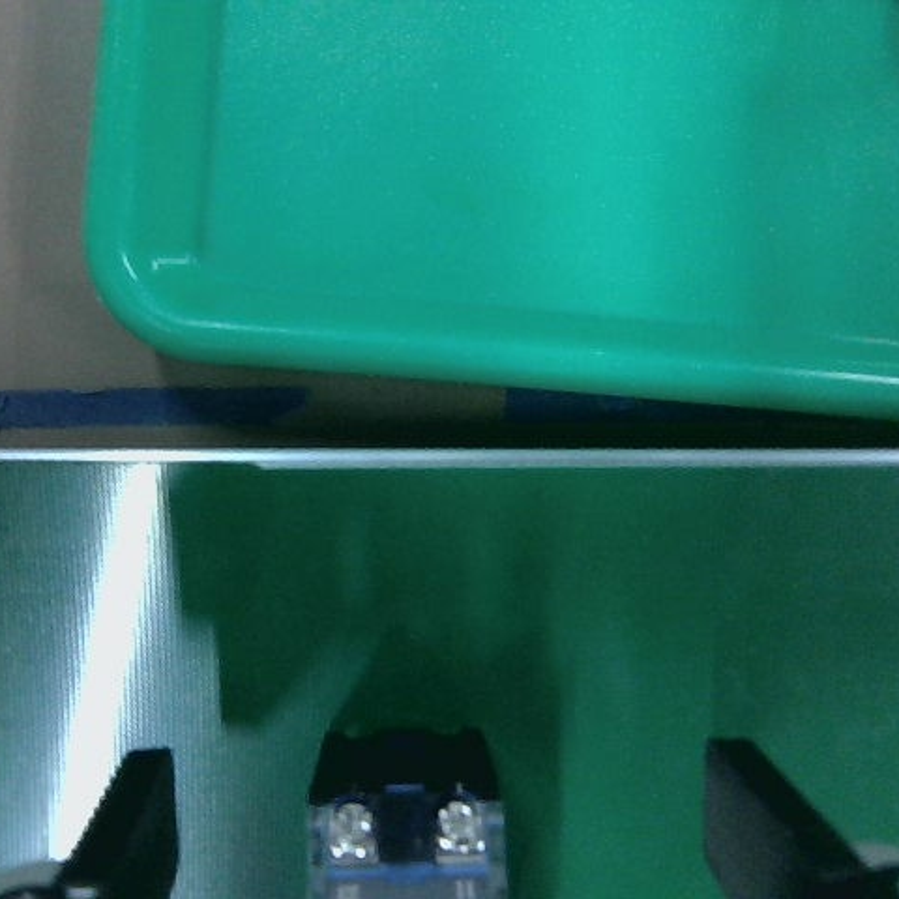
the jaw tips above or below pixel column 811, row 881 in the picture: above
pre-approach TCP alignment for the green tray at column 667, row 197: right: 6 cm / up: 11 cm
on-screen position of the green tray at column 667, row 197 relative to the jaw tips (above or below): above
